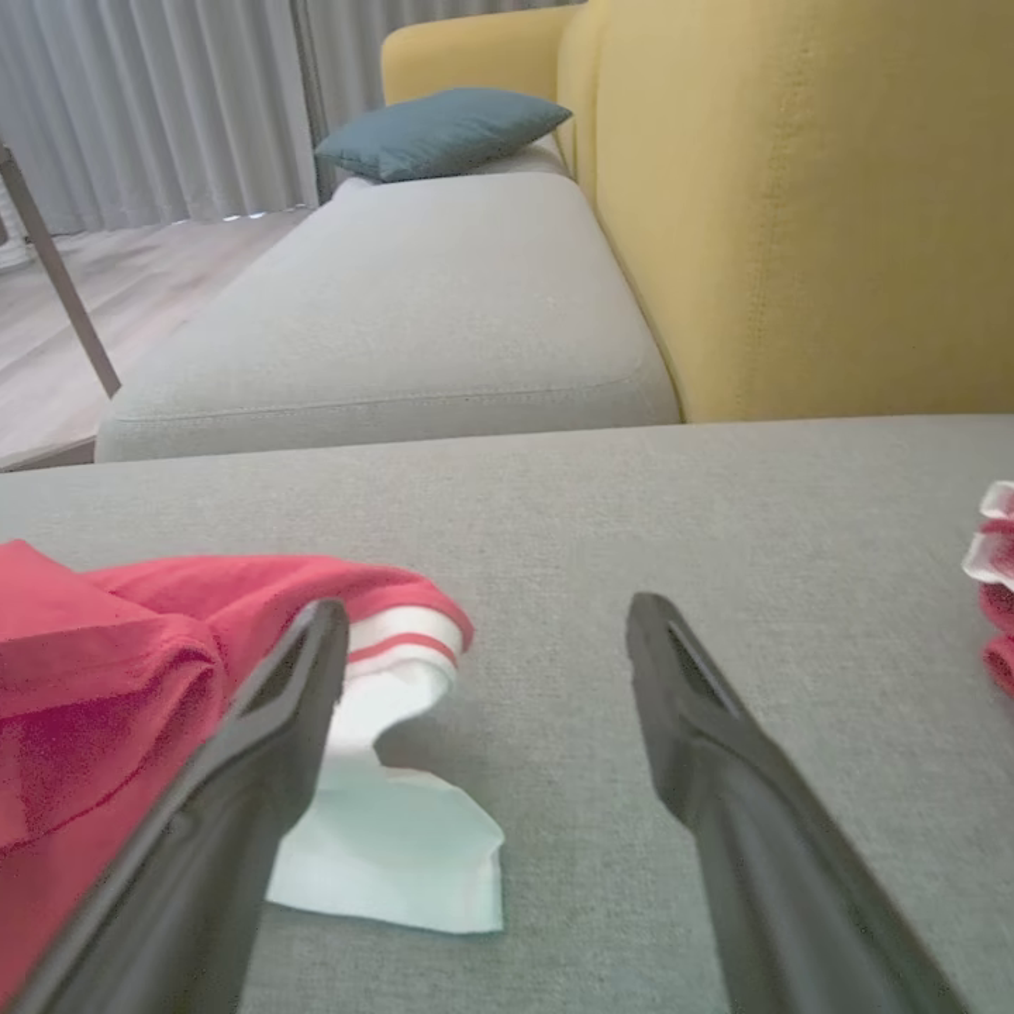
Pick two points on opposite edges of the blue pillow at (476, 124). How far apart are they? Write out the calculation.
Real size ≈ 53.3 cm
Edge pixels: (335, 164), (553, 103)
Apparent size = sqrt((553 - 335)^2 + (164 - 103)^2) = 226 px
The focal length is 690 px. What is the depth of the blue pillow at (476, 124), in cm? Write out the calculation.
Distance = focal length * real size / apparent size = 690 * 53.3 / 226 = 162.7 cm
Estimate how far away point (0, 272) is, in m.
3.02
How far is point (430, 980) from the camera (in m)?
0.19
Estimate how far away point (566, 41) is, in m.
2.10
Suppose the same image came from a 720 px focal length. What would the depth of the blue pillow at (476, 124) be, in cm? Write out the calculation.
Distance = focal length * real size / apparent size = 720 * 53.3 / 226 = 169.8 cm
